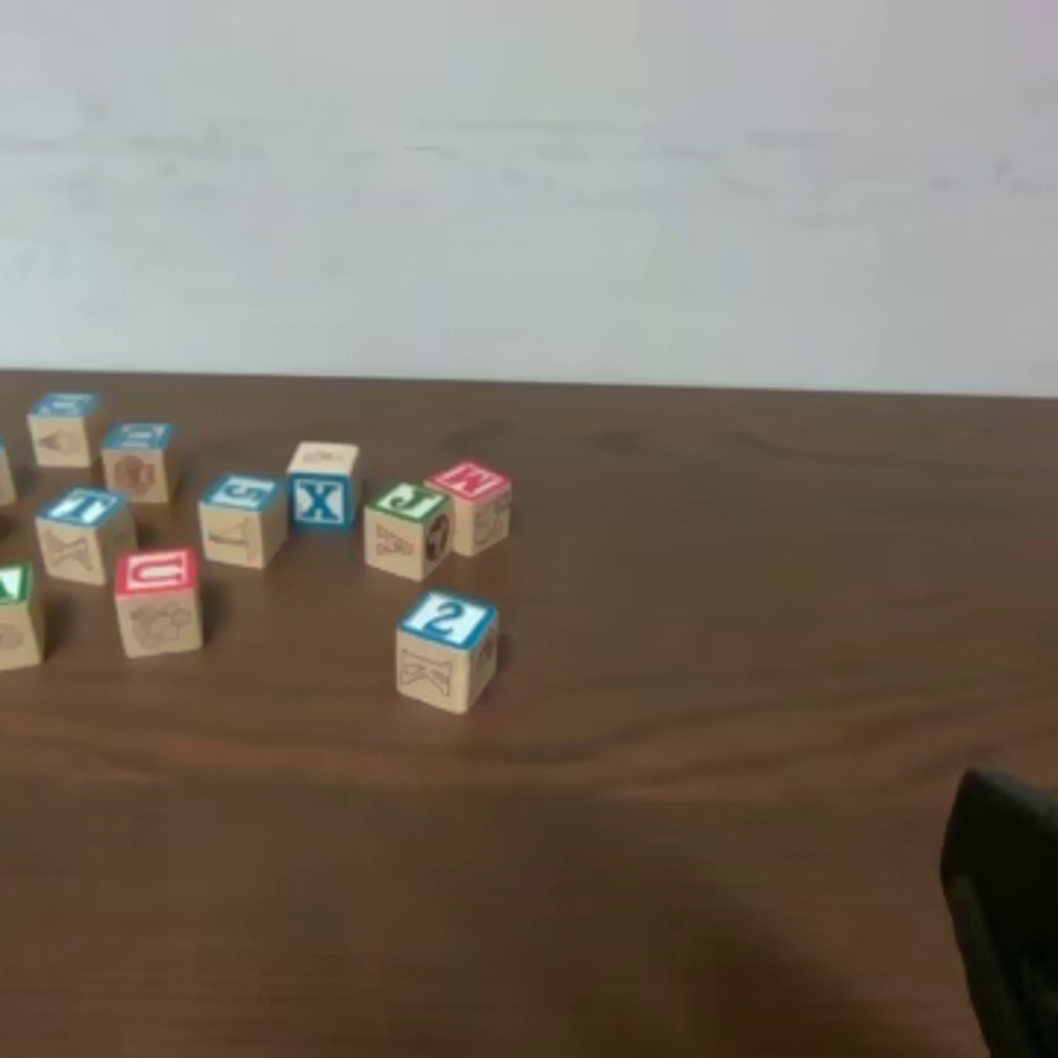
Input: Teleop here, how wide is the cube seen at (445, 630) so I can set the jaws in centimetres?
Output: The breadth of the cube seen at (445, 630) is about 4 cm.
